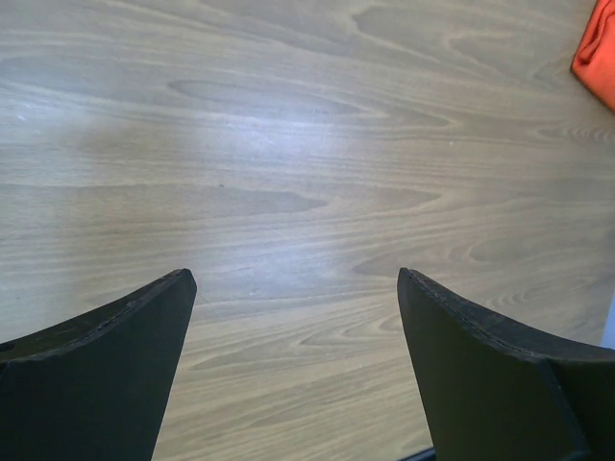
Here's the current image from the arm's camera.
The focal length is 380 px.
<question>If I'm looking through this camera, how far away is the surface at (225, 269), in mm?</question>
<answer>About 297 millimetres.</answer>
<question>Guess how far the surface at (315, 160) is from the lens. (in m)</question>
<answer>About 0.312 metres.</answer>
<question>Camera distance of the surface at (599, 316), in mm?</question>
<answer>About 608 millimetres.</answer>
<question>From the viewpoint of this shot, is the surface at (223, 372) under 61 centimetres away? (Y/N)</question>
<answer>Y.</answer>
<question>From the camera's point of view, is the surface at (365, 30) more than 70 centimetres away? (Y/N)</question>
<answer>N.</answer>
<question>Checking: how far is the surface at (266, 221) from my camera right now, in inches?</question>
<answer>About 12.0 inches.</answer>
